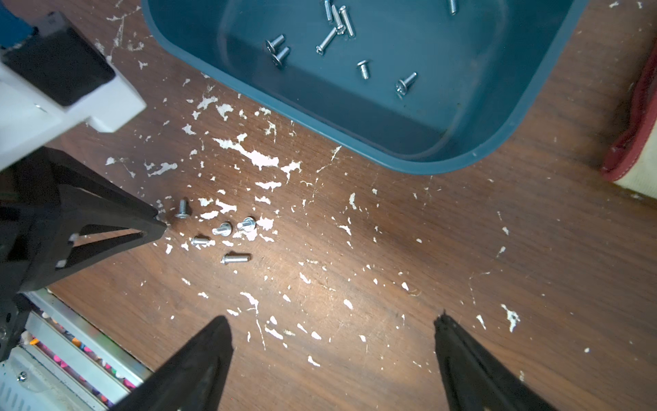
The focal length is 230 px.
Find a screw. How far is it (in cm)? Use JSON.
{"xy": [334, 30], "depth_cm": 18.9}
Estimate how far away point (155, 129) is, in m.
0.228
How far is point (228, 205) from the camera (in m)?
0.211
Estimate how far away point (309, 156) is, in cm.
19.7
